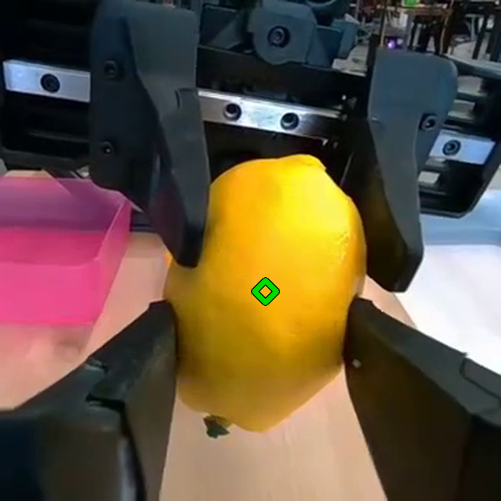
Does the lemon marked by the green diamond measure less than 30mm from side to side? No.
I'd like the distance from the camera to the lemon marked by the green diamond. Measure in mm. About 92mm.
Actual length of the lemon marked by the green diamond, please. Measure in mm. About 61mm.
